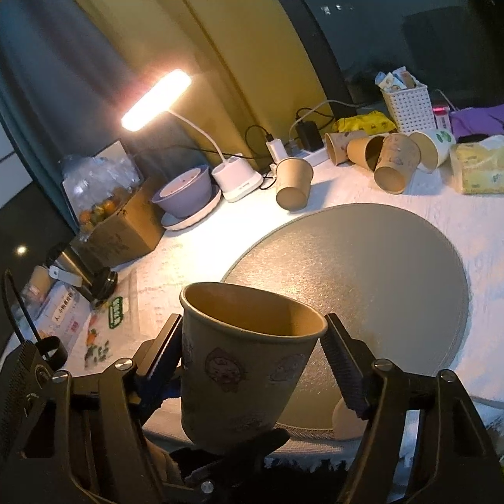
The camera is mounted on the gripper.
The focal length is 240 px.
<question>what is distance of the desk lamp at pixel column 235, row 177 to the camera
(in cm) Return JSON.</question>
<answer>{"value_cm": 56.5}</answer>
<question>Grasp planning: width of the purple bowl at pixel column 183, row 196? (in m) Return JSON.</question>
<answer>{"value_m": 0.134}</answer>
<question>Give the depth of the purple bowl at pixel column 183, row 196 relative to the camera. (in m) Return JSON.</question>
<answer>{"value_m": 0.523}</answer>
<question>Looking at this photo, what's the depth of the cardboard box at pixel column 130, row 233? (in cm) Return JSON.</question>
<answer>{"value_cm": 51.0}</answer>
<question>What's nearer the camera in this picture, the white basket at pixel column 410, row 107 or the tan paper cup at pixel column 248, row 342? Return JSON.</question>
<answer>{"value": "tan paper cup"}</answer>
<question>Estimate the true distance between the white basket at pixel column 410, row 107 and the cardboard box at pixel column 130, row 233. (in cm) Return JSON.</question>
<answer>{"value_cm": 68.9}</answer>
